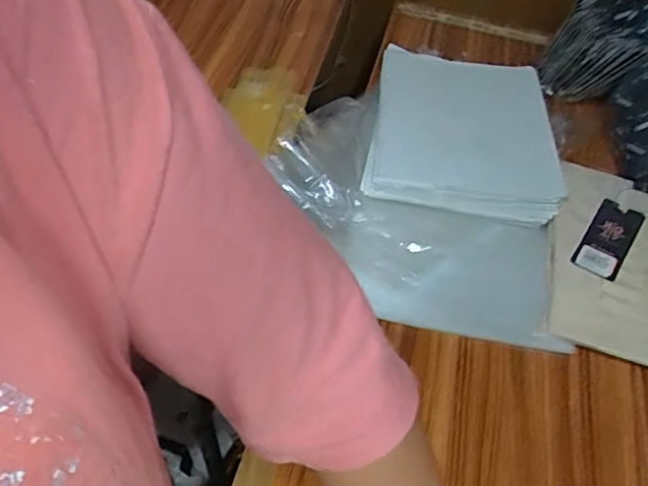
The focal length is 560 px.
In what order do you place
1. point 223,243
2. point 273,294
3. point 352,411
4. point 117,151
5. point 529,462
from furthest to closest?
point 529,462 > point 352,411 > point 273,294 > point 223,243 > point 117,151

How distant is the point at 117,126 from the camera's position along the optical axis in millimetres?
161

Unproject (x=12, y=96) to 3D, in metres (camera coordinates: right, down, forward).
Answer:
(-0.076, -0.036, 0.137)

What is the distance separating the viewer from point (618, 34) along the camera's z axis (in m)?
0.706

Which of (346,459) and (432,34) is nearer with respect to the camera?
(346,459)

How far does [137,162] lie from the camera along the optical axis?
168 millimetres

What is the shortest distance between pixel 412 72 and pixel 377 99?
0.091m

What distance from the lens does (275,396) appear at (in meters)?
0.254

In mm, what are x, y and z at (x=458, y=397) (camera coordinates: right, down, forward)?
(131, 151, 552)

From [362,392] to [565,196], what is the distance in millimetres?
474

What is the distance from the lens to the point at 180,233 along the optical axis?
0.628ft

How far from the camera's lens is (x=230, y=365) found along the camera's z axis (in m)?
0.233

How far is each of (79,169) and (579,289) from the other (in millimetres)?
525

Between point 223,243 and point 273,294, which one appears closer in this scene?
point 223,243

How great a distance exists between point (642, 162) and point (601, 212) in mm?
112

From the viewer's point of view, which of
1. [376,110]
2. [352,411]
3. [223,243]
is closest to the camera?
[223,243]

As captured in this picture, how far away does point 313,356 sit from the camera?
0.250 metres

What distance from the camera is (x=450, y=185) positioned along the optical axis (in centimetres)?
64.2

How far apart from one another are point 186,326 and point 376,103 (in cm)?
55.0

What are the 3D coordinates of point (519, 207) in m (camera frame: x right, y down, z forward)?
(0.221, -0.041, 0.641)

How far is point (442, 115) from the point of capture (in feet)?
2.358

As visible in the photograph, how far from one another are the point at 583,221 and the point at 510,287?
12.6cm

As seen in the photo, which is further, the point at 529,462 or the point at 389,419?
the point at 529,462
